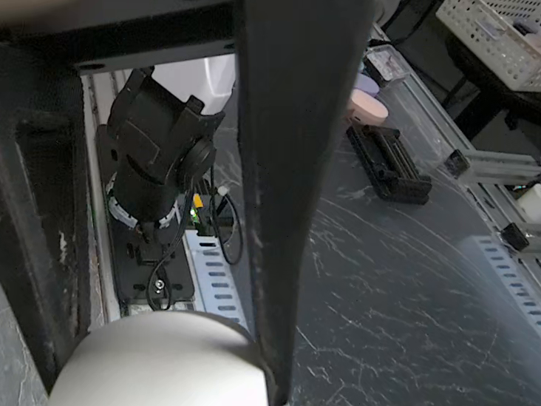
[request] Which is the far one, point (191, 380) or point (423, 91)?
[reply] Point (423, 91)
[request] For this image, determine the depth of point (405, 120).
[reply] Approximately 815 millimeters
[request] Distance of point (405, 120) relative to point (423, 91)?
[reply] Approximately 117 millimeters
[request] Which of these is closer to the viewer: point (154, 384) or point (417, 334)?
[reply] Point (154, 384)
[request] How far do you reckon point (273, 72) is from point (154, 384)?
[reply] Approximately 55 millimeters
[request] Point (273, 72) is how far from the camera?
[reply] Approximately 78 millimeters
